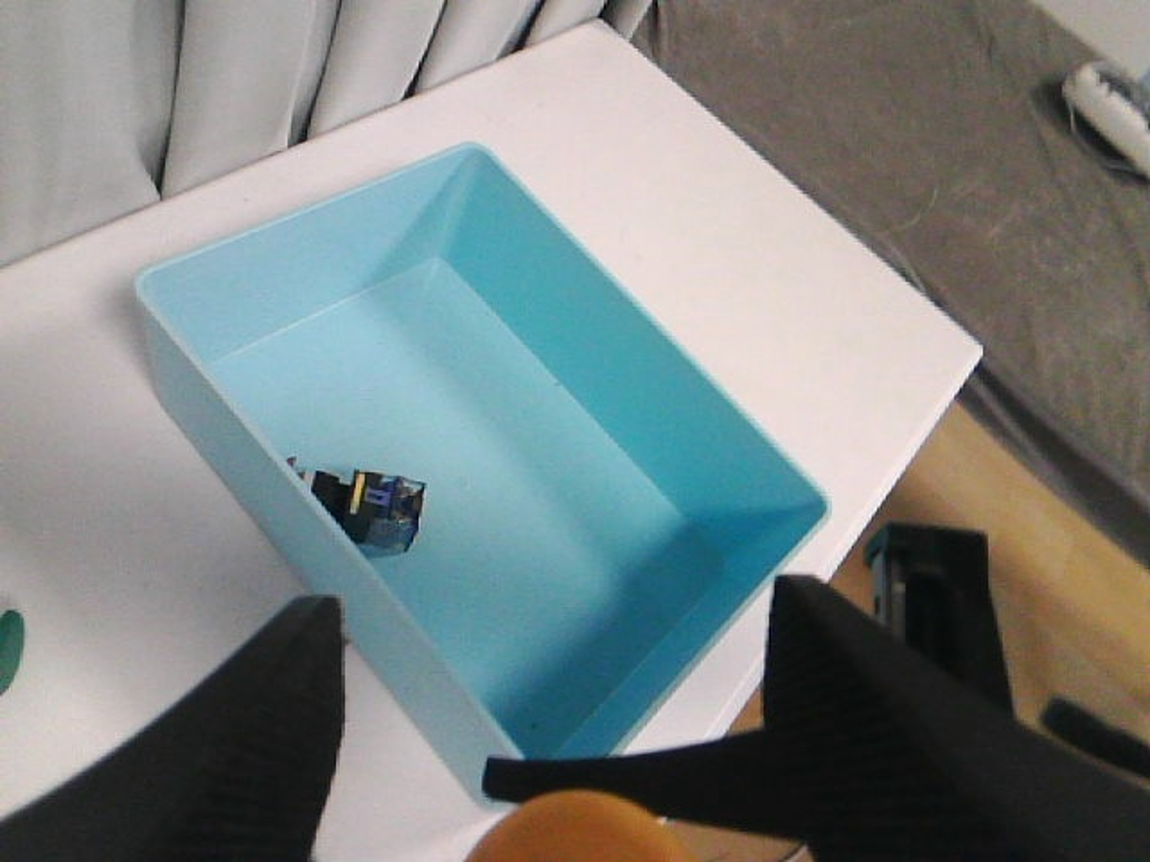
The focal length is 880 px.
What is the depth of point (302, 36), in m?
0.526
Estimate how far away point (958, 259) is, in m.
0.963
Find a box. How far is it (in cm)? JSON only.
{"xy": [414, 327], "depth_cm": 58.1}
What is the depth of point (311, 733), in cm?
9.7
